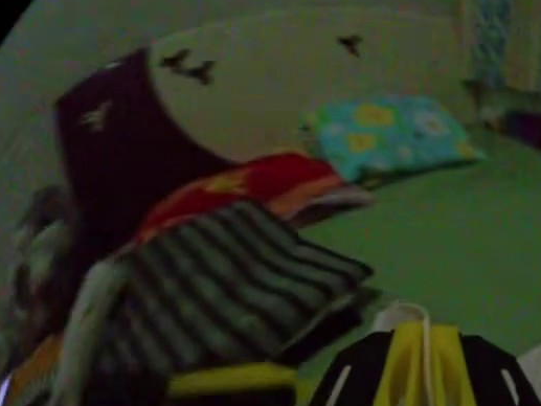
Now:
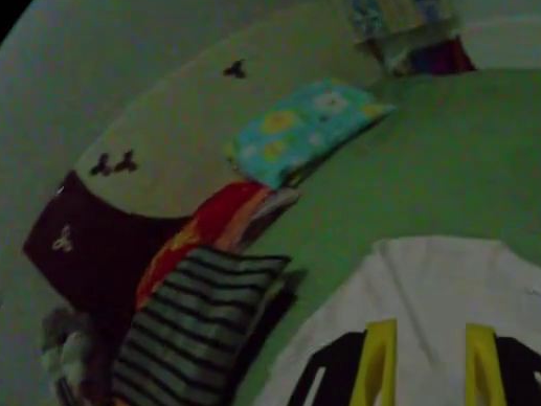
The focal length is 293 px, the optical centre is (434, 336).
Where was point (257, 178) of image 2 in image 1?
[332, 162]
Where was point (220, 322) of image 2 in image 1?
[258, 314]
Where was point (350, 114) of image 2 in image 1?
[444, 144]
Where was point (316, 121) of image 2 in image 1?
[410, 135]
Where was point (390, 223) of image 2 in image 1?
[488, 282]
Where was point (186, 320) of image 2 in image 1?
[211, 289]
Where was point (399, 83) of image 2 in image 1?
[489, 136]
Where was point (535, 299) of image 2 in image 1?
out of view
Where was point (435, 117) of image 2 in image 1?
[530, 187]
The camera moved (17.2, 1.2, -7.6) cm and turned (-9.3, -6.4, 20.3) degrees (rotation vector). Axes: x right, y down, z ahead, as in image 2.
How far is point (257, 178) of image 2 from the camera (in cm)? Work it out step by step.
Match in image 1: (332, 162)
Lens distortion: too large to triangulate
Estimated depth ≈ 75.6 cm
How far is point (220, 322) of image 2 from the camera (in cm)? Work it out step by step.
Match in image 1: (258, 314)
Lens distortion: too large to triangulate
Estimated depth ≈ 40.4 cm
